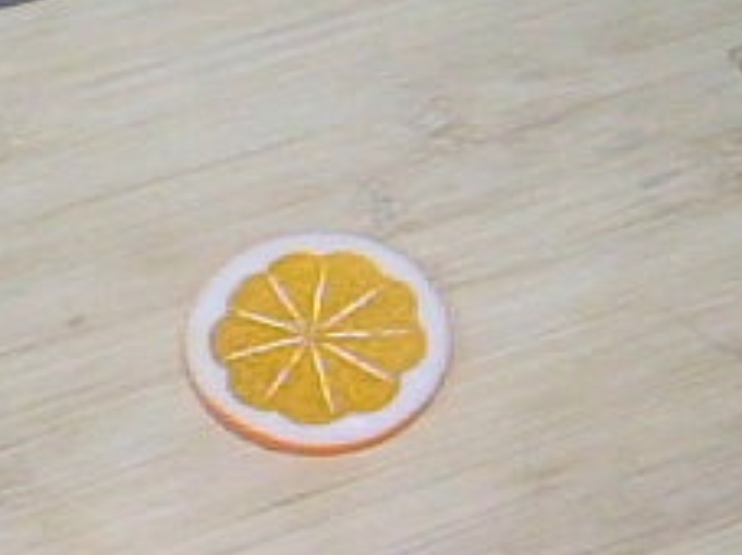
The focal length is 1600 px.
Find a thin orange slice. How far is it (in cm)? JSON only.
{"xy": [312, 331], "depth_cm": 34.7}
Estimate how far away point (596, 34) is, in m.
0.407
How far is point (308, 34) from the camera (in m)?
0.410
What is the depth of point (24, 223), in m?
0.373
